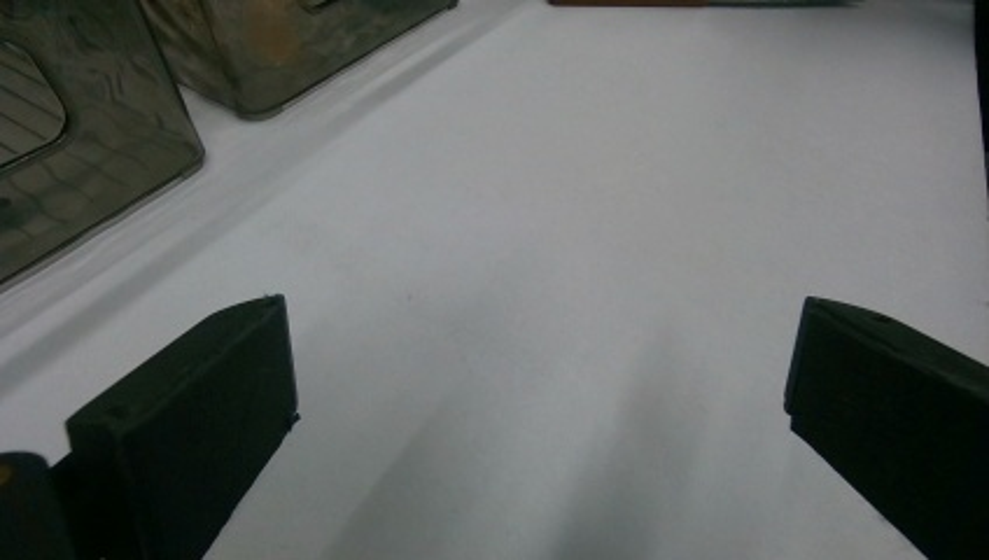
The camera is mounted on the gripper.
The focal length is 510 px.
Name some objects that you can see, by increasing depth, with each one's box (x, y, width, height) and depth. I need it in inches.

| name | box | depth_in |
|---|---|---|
| translucent gray plastic bin | [0, 0, 203, 282] | 5.8 |
| translucent gray plastic bin | [142, 0, 315, 119] | 7.3 |

